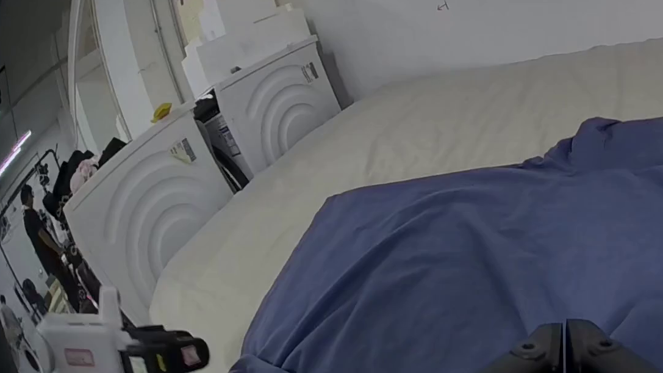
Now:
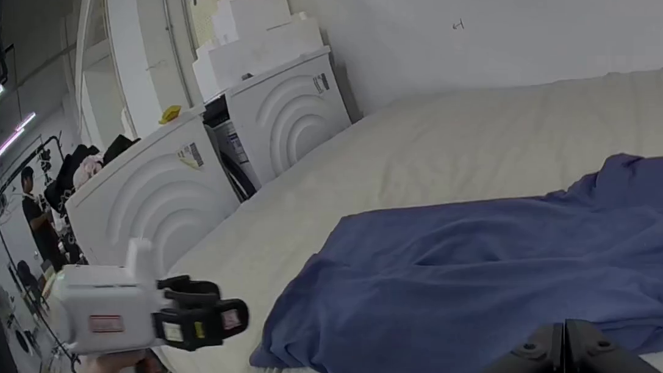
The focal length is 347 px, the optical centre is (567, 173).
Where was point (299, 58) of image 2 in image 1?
[287, 49]
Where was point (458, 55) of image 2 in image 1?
[444, 36]
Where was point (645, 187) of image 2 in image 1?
[621, 149]
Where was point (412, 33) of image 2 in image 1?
[397, 17]
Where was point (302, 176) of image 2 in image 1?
[292, 163]
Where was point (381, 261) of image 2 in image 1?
[362, 235]
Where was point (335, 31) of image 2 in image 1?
[321, 21]
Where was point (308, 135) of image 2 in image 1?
[299, 124]
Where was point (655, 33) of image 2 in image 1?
[640, 5]
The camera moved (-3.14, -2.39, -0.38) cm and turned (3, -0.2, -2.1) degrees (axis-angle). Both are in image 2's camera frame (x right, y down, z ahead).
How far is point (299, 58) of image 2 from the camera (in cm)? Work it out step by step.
In image 1: (287, 49)
Lens distortion: too large to triangulate
Estimated depth ~ 105.0 cm
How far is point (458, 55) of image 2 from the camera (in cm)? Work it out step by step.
In image 1: (444, 36)
Lens distortion: too large to triangulate
Estimated depth ~ 128.1 cm
